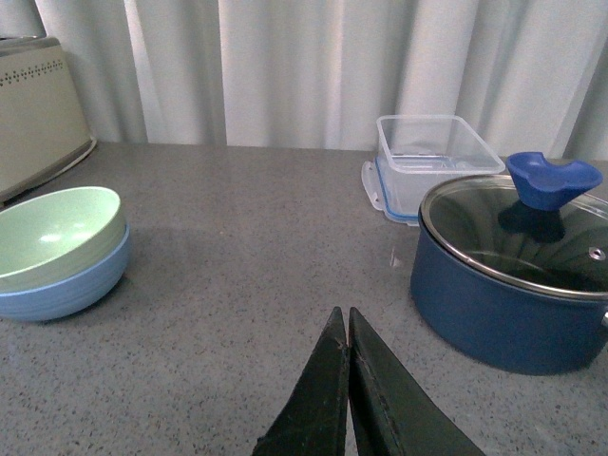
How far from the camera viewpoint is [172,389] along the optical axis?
0.269m

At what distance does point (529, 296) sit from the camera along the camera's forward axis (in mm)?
238

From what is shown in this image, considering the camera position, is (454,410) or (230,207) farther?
(230,207)

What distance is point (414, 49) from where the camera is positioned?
58.1 centimetres

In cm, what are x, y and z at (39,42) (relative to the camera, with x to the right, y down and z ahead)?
(-38.2, -27.5, 54.1)

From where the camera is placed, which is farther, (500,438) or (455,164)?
(455,164)

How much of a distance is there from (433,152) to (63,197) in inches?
21.30

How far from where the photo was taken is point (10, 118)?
0.485 m

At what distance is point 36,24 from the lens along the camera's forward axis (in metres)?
0.606

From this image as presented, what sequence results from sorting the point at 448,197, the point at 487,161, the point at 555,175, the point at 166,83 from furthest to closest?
the point at 166,83 → the point at 487,161 → the point at 448,197 → the point at 555,175

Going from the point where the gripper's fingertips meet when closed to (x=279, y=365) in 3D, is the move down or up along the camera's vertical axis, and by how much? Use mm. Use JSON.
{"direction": "down", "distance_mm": 78}

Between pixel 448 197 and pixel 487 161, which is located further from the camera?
pixel 487 161

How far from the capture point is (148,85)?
0.641 meters

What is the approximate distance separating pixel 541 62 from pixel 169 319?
63.1cm

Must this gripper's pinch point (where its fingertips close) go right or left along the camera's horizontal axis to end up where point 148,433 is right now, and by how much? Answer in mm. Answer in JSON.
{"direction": "left", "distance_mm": 108}

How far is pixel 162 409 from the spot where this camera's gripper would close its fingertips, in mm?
212

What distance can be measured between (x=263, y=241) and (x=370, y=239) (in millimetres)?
122

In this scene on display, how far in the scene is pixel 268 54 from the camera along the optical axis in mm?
606

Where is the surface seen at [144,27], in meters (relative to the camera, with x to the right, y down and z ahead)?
(-0.248, -0.319, 0.582)

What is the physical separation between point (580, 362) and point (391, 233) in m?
0.220

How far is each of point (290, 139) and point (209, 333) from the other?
46.0 cm

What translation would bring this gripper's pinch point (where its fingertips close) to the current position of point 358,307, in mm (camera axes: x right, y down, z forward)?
(41, 45, 240)

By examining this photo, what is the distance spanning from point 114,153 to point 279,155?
0.963 ft

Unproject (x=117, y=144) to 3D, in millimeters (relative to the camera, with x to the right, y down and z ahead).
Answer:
(-348, -164, 700)

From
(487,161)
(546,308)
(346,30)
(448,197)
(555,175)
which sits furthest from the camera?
(346,30)

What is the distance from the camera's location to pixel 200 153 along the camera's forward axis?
0.664 meters

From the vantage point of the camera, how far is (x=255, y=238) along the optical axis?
0.435m
